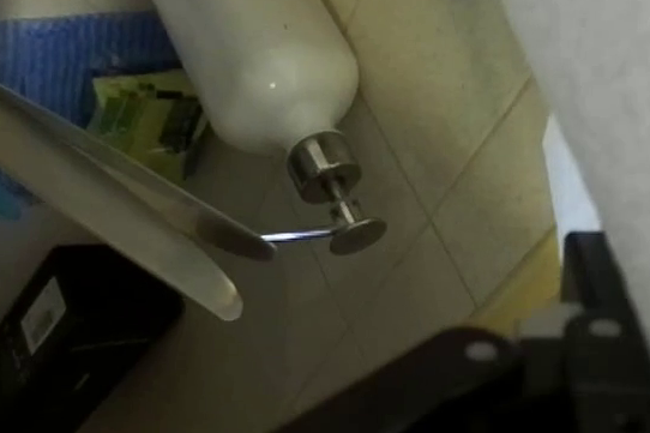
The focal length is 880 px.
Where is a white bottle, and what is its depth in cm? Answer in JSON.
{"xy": [248, 19], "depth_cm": 42.7}
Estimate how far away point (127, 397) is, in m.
0.81
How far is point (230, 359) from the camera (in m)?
0.64
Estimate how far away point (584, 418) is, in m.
0.10
